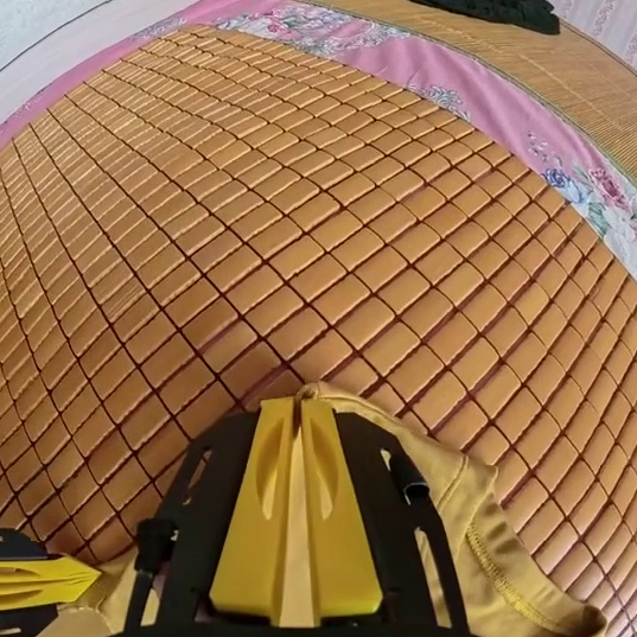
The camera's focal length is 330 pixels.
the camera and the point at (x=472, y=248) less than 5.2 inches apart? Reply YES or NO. NO
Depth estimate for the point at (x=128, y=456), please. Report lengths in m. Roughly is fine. 0.18 meters from the camera.
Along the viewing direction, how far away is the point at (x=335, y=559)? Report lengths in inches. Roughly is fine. About 2 inches.
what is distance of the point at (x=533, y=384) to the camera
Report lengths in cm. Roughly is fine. Around 20 centimeters.
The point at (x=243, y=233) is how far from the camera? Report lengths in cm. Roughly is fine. 25 centimeters from the camera.
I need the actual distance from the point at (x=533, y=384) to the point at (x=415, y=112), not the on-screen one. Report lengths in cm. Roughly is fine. My estimate is 29 centimeters.
